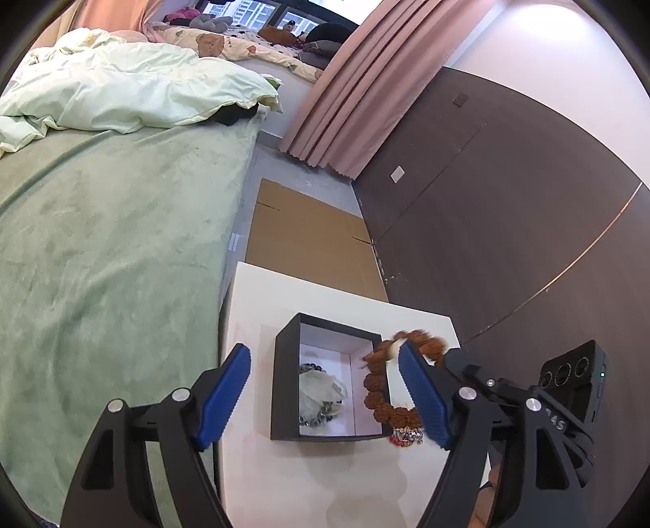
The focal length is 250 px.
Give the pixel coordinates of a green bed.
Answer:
(106, 252)

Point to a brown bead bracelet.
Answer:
(376,390)

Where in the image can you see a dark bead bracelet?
(324, 408)

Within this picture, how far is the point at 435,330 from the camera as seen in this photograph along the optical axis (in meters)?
0.443

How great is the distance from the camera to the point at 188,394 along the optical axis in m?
0.069

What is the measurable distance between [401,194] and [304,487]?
135.7 cm

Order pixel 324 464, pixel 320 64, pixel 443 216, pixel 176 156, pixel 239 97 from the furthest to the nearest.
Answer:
pixel 320 64, pixel 443 216, pixel 239 97, pixel 176 156, pixel 324 464

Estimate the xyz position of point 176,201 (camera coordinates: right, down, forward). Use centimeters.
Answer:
(-21.5, -11.2, 30.6)

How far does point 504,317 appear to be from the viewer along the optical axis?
0.660 metres

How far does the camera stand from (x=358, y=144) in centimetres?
148.1

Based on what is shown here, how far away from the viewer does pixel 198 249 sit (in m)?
0.283

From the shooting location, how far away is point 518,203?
67.2cm

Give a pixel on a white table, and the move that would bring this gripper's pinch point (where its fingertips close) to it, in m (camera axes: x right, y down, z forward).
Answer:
(309, 479), offset (-0.015, 0.162, 0.055)

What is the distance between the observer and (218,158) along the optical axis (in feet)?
1.400

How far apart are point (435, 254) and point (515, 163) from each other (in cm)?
53.7

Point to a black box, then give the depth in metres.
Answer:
(284, 390), 0.203 metres

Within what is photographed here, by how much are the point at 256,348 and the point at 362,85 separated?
150.9 cm

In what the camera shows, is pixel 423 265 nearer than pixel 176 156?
No

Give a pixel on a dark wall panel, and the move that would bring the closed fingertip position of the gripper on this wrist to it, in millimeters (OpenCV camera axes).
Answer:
(508, 228), offset (654, -214, 572)

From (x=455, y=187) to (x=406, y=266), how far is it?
44.1 cm

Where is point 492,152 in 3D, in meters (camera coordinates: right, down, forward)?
(0.709, -0.533, 0.784)

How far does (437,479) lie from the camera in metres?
0.241

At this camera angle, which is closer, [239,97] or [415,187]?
[239,97]
